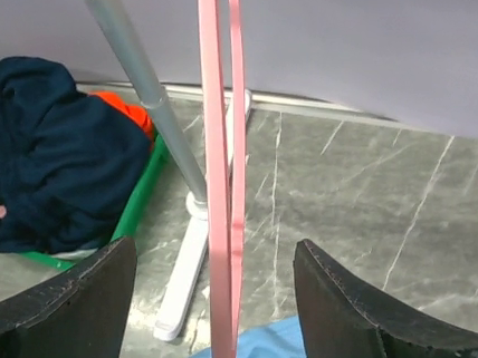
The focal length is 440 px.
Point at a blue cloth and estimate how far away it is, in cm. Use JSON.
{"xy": [60, 156], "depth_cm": 55.7}
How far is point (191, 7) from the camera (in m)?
0.566
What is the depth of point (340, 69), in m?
0.593
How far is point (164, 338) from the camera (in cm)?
53.3
